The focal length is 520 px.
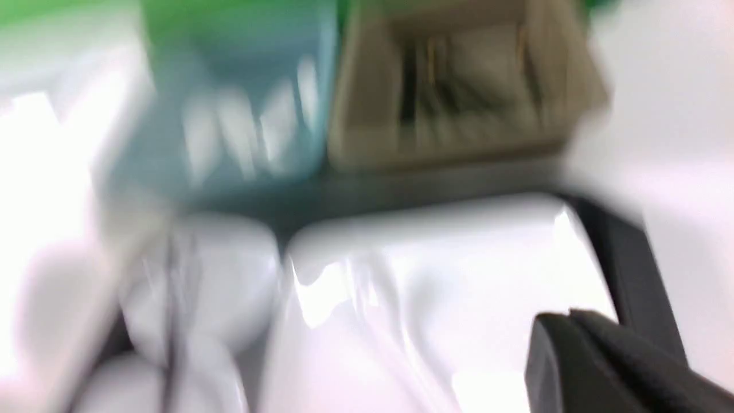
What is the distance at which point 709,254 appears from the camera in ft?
1.249

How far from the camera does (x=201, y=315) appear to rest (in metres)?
0.435

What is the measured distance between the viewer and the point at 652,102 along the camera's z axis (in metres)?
0.495

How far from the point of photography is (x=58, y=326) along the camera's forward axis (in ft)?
1.549

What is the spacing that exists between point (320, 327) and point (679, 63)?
17.18 inches

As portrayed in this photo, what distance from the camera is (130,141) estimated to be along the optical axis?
0.547 m

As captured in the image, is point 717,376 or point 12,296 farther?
point 12,296

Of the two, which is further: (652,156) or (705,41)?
(705,41)

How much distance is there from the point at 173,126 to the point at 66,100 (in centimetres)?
18.1

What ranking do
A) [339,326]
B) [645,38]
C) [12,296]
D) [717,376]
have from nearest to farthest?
[717,376]
[339,326]
[12,296]
[645,38]

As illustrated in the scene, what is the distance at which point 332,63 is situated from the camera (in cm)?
50.6

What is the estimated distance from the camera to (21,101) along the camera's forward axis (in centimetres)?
68.0

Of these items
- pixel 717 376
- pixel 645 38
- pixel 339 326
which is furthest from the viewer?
pixel 645 38

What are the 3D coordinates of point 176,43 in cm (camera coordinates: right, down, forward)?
(-25.2, -21.5, 65.4)

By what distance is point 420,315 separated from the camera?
15.36 inches

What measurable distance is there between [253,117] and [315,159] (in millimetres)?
165

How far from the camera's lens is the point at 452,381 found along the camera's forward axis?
35.2cm

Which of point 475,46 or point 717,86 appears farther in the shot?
point 475,46

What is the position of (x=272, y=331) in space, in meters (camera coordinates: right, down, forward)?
(-0.082, 0.090, 0.406)

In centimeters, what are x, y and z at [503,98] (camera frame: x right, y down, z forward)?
(12.8, -12.0, 53.3)

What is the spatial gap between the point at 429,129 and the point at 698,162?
23.9 cm

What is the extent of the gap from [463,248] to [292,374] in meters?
0.163

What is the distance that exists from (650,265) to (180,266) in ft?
1.258
